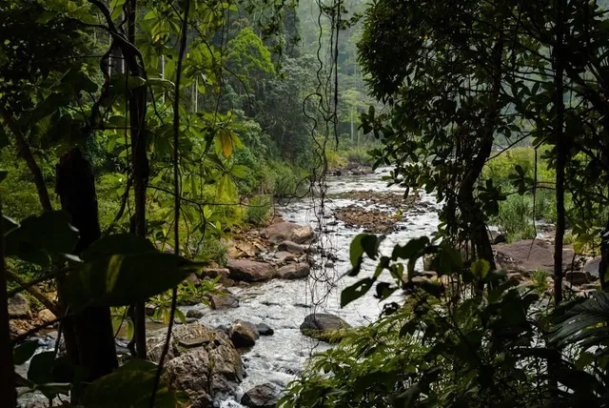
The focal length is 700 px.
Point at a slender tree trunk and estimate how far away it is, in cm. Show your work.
Position in the image: (89, 234)
Endpoints: (74, 148), (99, 377)
Size in the image = √((99 − 74)² + (377 − 148)²) = 230 px
Real size ≈ 143.2 cm
Distance = focal length × real size ÷ size in the image = 700 × 143.2 ÷ 230 = 435.8 cm
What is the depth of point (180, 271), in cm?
310.4
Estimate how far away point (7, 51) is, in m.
6.422
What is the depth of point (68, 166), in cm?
443.6
